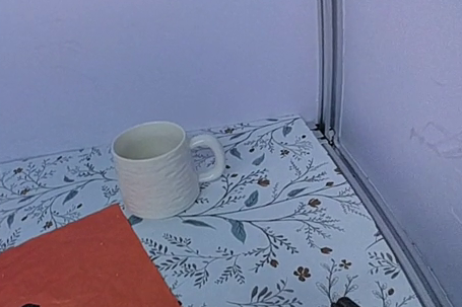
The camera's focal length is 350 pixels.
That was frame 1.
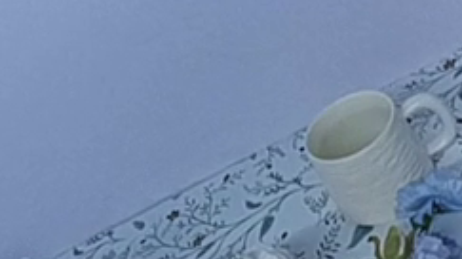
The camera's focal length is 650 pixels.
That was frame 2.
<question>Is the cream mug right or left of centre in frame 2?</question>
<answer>Right</answer>
